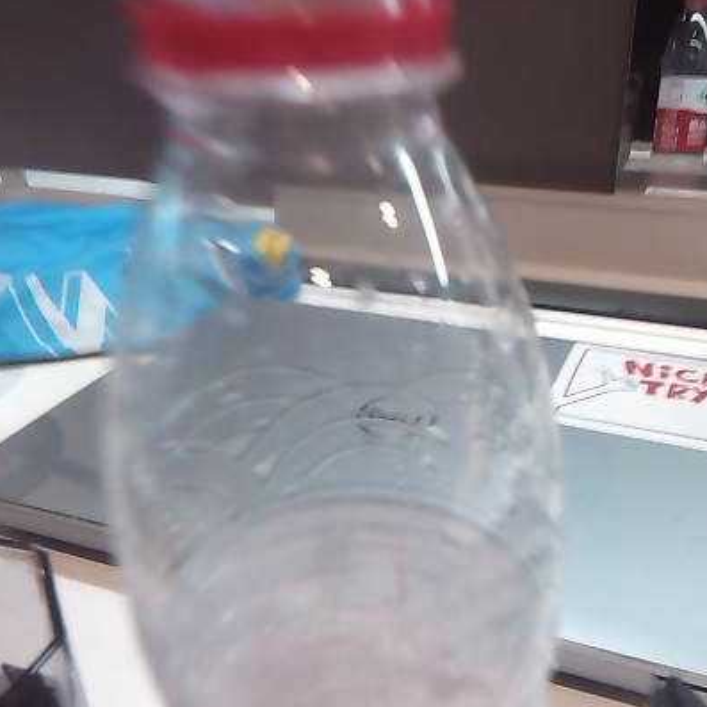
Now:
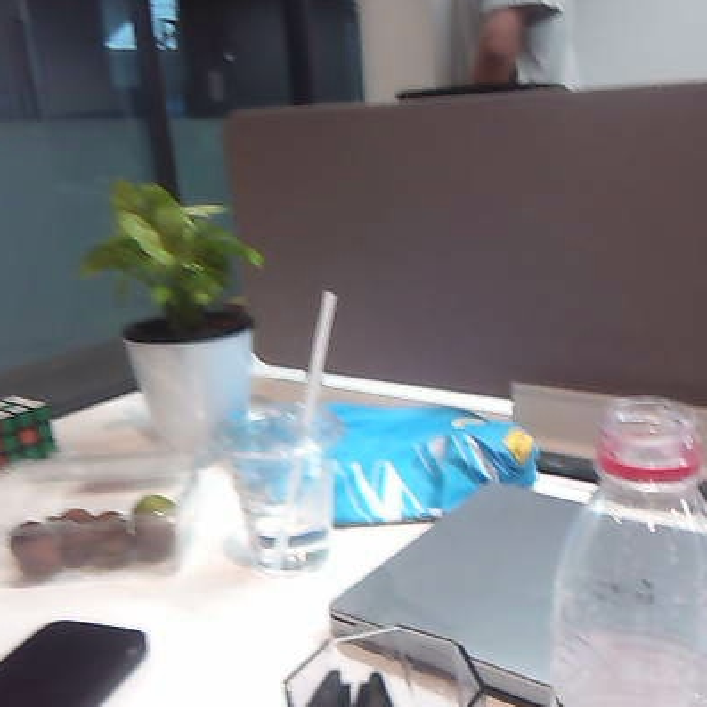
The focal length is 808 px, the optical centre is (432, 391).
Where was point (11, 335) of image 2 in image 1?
out of view
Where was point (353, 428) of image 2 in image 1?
[42, 231]
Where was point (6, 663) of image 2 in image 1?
out of view
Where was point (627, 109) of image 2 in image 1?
out of view
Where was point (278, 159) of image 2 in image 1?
out of view
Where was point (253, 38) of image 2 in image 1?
out of view
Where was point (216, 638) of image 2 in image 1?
out of view
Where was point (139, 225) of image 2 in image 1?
out of view
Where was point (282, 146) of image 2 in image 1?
out of view
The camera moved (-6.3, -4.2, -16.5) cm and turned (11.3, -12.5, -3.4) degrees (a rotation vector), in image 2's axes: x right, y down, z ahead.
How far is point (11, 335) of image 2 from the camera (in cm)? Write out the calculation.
Match in image 1: out of view, so can't triangulate
Depth by eye ≈ 290.6 cm
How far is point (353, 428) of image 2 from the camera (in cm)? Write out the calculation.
Match in image 1: (42, 231)
Lens distortion: small
Without the rotation = (42, 231) rotated by (-11.3, 12.5, 3.4) degrees = (252, 383)
Disparity in x = 252 - 353 = -101 px
Pixels from centre = 252 - 432 = -180 px
Depth = (focal length * move right - pixels from centre * move ahead) / disparity = (808 * (-6.3) - (-180) * (-16.5)) / (-101) = (-5090.4 - 2970) / (-101) = -8060.4 / (-101) = 79.8 cm
